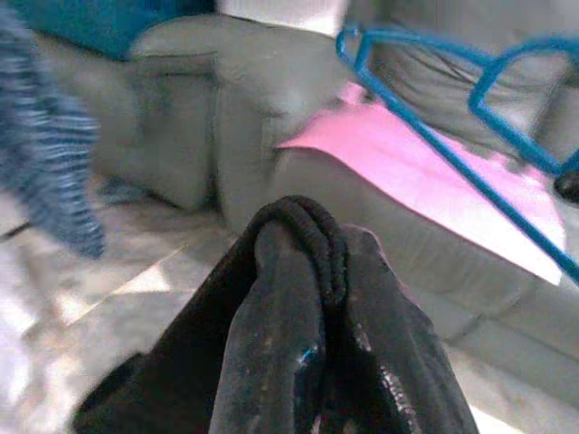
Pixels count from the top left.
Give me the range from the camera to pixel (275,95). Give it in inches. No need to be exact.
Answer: 29 inches
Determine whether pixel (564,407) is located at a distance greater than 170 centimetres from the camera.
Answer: no
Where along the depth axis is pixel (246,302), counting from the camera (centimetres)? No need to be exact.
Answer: 7 centimetres
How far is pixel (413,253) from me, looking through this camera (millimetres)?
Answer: 739 millimetres
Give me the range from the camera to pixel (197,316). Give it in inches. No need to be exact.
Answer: 4 inches
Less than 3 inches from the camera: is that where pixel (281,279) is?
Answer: yes
